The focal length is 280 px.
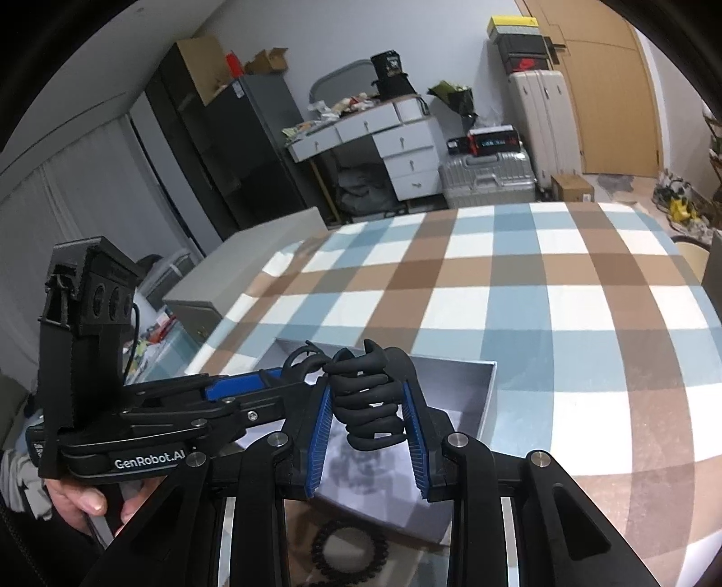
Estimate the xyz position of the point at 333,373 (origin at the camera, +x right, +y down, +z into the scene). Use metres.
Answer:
(-0.014, 0.023, 0.107)

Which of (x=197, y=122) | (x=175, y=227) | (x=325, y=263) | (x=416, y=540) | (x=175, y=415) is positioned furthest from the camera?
(x=175, y=227)

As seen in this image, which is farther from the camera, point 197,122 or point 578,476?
point 197,122

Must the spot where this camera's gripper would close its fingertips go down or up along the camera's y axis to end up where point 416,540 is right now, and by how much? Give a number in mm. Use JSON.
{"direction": "down", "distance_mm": 101}

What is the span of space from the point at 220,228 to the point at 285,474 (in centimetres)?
302.4

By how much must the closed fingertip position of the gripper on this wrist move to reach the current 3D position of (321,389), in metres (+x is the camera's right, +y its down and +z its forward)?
(-0.019, -0.007, -0.026)

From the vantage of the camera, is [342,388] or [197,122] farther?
[197,122]

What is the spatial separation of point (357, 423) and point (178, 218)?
3429mm

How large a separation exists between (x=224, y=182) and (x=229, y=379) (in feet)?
8.31

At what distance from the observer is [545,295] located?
0.23 meters

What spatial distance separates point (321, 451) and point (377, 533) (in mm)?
105

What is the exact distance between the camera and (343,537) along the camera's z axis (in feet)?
0.46

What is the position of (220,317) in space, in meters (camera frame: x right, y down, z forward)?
(-0.271, 0.006, 0.459)

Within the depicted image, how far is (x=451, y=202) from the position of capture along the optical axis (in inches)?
50.40

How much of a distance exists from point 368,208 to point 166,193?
7.949 feet

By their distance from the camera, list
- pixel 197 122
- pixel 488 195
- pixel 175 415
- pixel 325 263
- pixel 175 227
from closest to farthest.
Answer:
pixel 175 415
pixel 325 263
pixel 488 195
pixel 197 122
pixel 175 227

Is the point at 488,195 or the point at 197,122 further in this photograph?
the point at 197,122

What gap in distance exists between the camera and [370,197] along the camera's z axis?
5.930ft

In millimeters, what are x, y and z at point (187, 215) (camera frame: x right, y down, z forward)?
(-2036, -1105, 2487)

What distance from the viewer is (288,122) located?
5.525 feet

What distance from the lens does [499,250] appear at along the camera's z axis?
0.32 meters

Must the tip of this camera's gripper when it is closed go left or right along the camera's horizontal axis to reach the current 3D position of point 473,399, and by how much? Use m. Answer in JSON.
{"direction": "right", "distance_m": 0.065}

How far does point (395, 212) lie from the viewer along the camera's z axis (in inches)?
68.55

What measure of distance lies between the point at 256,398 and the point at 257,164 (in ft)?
7.04

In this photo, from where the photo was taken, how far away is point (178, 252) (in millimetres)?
1541

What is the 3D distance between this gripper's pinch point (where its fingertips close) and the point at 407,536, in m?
0.10

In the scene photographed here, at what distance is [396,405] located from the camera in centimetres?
10.7
